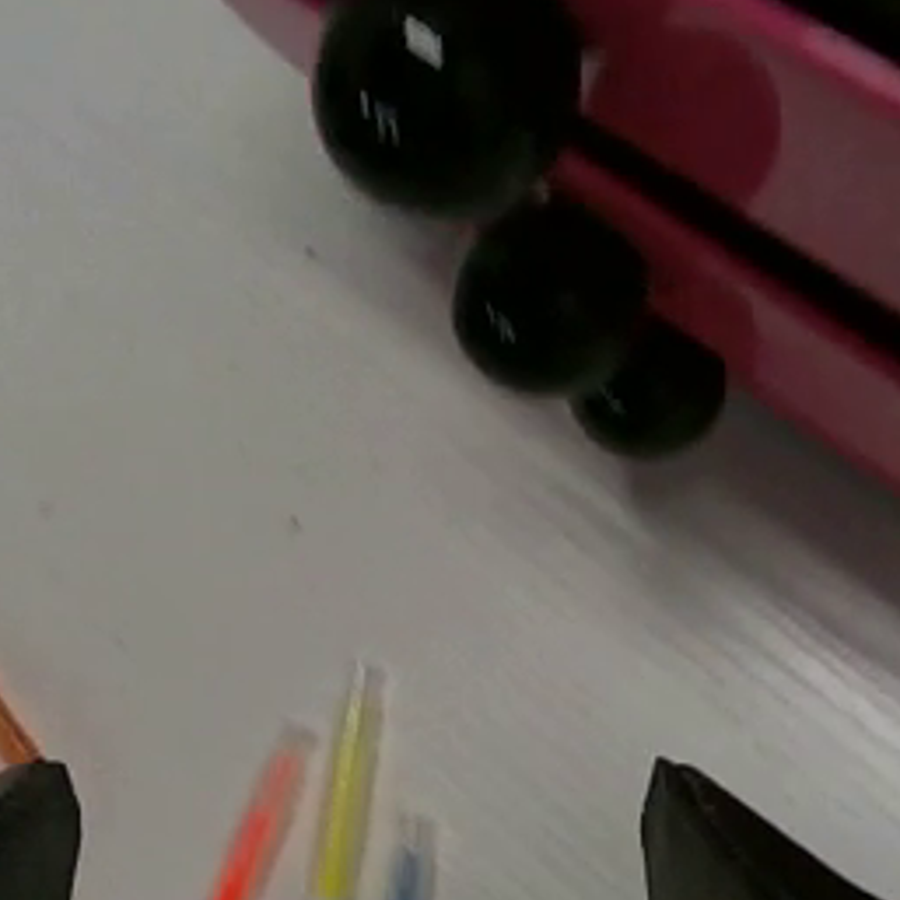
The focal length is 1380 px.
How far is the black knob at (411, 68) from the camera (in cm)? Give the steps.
Physical size ≈ 3.0 cm
Edges: (320, 46), (575, 110)
Apparent size = √((575 − 320)² + (110 − 46)²) = 263 px
Distance from the camera = focal length × physical size / apparent size = 1380 × 3.0 / 263 = 15.7 cm
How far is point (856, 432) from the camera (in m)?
0.22
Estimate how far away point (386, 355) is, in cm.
32.2
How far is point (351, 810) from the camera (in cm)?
30.9
